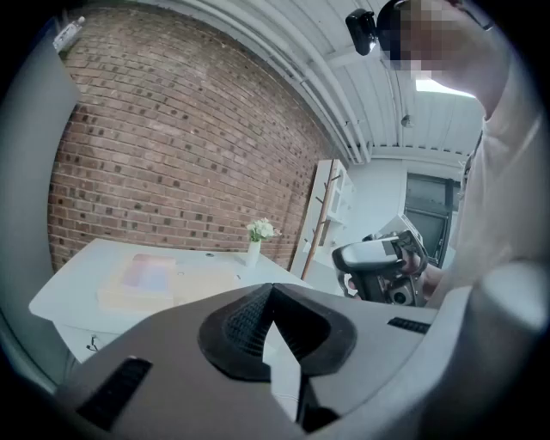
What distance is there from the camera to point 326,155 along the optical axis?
177.5cm

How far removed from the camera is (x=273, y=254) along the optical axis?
137.7 cm

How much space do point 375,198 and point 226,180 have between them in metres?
2.482

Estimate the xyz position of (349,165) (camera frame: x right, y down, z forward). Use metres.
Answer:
(1.617, -1.176, 2.432)

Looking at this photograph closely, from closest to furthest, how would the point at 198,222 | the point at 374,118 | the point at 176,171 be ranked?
the point at 176,171
the point at 198,222
the point at 374,118

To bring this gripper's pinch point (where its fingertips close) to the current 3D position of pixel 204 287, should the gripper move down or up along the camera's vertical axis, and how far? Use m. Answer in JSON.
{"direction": "down", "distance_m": 0.230}

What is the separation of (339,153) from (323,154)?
2.200 feet

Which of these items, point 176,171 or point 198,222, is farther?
point 198,222

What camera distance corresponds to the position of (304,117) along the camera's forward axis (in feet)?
4.318

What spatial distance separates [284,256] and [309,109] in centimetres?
191.7

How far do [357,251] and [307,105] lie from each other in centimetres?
194.1

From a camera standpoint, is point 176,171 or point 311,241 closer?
point 176,171

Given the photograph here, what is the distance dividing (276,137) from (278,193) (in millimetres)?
547

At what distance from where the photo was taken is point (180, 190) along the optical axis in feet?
2.253

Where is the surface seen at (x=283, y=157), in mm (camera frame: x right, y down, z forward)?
(92, -617, 1203)

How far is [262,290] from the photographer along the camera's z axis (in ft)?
0.310

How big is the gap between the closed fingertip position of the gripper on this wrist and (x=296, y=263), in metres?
1.499

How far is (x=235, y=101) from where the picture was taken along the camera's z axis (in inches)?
30.23

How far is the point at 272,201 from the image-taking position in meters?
1.226

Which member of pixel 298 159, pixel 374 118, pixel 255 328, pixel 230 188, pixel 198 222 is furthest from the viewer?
pixel 374 118

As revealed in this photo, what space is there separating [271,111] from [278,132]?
21.6cm

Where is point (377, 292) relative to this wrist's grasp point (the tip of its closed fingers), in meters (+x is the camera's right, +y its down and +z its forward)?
(0.116, 0.034, 0.009)

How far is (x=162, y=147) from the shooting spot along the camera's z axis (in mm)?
558

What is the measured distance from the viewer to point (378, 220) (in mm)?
1912

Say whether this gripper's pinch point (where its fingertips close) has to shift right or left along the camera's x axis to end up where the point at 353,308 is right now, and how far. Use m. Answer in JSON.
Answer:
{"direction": "right", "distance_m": 0.039}

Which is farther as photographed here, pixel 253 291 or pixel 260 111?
pixel 260 111

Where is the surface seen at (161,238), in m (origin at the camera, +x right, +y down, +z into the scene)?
(-0.699, 0.114, 0.653)
